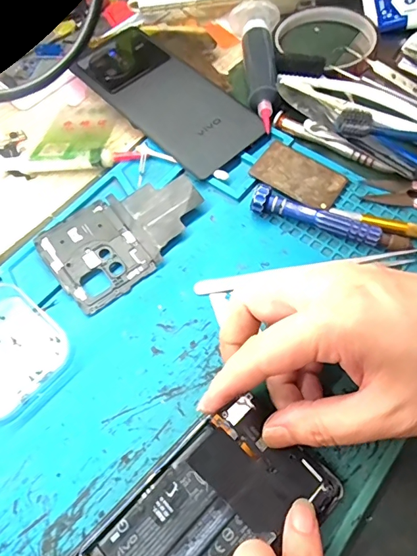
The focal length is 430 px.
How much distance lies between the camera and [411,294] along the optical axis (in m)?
0.170

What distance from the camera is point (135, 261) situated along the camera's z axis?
0.901 ft

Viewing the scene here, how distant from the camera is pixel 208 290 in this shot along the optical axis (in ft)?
0.873

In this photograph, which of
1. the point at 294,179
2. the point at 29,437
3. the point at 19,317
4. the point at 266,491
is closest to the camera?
the point at 266,491

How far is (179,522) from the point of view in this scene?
203 mm

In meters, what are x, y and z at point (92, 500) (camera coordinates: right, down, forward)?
(-0.058, 0.111, 0.216)

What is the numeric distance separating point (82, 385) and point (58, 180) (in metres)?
0.157

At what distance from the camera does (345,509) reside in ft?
0.687

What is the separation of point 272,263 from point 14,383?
16.7 cm

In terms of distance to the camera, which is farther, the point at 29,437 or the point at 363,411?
the point at 29,437

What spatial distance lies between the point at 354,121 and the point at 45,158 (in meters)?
0.214

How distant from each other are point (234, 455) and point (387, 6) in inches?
15.16

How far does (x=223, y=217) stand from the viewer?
29.3cm

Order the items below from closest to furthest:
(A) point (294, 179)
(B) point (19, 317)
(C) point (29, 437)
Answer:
(C) point (29, 437) → (B) point (19, 317) → (A) point (294, 179)

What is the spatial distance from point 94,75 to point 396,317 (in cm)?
29.5

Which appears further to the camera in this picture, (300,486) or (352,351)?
(300,486)

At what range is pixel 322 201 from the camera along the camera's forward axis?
29.1 cm

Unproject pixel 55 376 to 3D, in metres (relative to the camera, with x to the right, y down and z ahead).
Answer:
(-0.087, 0.056, 0.246)

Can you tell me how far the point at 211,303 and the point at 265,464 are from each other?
0.313 ft

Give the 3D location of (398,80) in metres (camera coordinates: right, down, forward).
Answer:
(0.147, -0.153, 0.334)

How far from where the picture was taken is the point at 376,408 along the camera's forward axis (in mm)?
175

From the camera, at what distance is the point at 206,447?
206 mm
